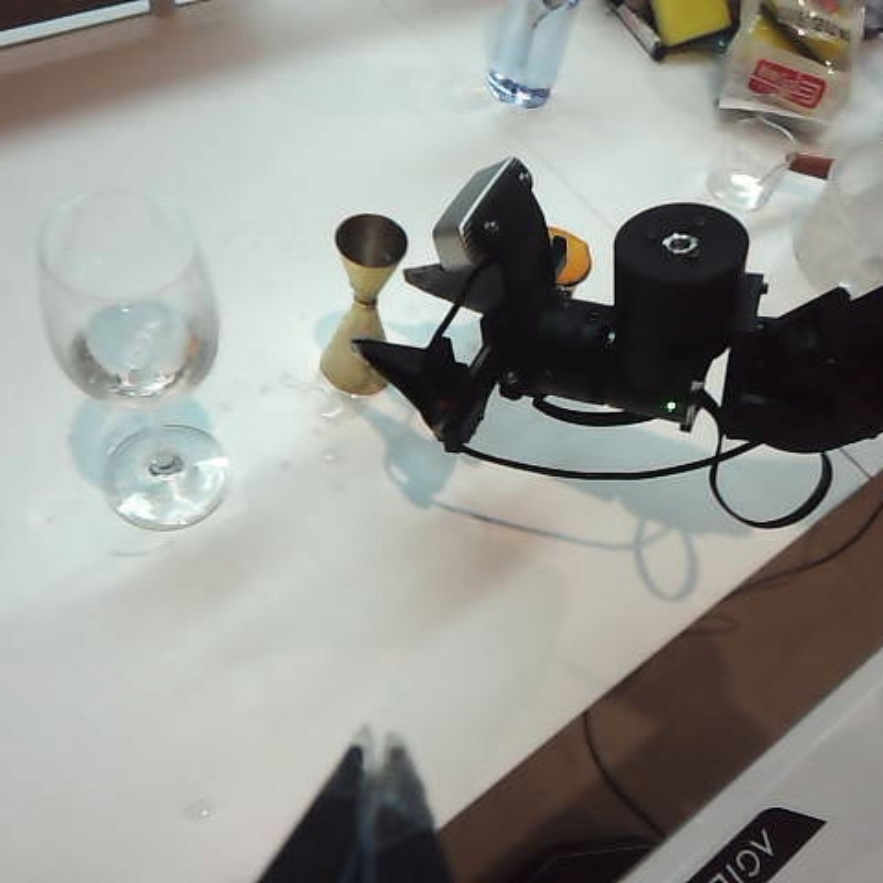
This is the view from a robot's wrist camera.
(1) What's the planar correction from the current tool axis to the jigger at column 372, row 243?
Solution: Left by 4.4 cm, then down by 5.8 cm.
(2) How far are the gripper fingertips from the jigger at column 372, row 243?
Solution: Approximately 43.5 cm.
